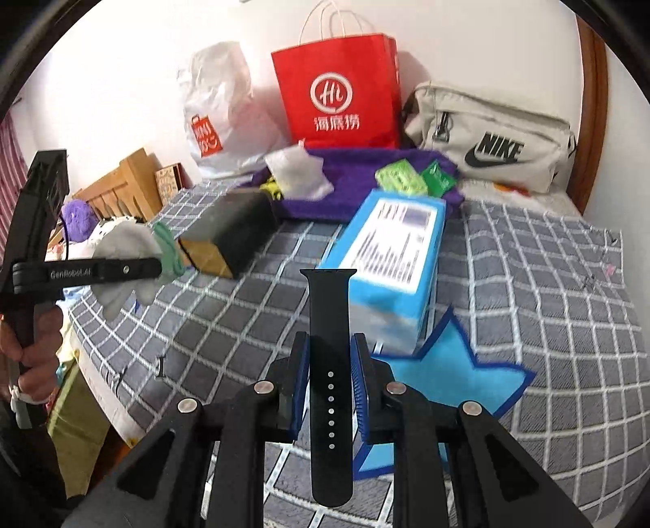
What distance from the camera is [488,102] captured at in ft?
0.985

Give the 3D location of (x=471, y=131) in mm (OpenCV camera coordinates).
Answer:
(249, -256, 335)

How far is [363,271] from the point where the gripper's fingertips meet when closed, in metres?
0.079

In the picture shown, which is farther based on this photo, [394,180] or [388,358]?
[394,180]

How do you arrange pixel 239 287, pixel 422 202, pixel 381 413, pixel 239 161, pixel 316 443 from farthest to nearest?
pixel 239 161 → pixel 239 287 → pixel 422 202 → pixel 316 443 → pixel 381 413

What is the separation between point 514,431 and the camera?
0.124m

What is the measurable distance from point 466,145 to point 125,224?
19.67 inches

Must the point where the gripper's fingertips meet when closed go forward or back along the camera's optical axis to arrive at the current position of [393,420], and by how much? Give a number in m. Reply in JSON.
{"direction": "back", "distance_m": 0.063}

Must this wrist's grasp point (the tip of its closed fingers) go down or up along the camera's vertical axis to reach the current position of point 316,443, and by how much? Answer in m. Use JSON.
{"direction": "down", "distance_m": 0.037}

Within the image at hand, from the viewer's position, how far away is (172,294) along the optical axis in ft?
0.947

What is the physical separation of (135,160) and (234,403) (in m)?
1.082

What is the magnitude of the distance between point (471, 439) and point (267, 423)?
0.059m

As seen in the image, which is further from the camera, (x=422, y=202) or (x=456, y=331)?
(x=422, y=202)

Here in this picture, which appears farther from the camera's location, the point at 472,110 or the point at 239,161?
the point at 239,161

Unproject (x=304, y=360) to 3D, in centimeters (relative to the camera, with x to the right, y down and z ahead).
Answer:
(-1.0, 3.3, 9.3)

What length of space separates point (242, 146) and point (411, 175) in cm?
35.9

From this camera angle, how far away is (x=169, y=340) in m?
0.238

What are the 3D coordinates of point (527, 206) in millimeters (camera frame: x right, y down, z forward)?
(339, -120, 321)

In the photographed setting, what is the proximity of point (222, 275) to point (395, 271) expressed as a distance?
0.702 ft

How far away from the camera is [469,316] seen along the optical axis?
21.1 cm

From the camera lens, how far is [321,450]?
9.0cm

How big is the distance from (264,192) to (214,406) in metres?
0.298

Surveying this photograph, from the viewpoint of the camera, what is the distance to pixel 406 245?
205 mm

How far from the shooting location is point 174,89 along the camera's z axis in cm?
52.6

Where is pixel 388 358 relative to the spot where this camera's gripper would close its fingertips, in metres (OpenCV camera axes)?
(0.047, 0.032, 0.069)

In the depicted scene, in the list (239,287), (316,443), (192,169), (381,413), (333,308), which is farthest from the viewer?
(192,169)

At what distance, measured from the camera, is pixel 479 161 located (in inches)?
14.15
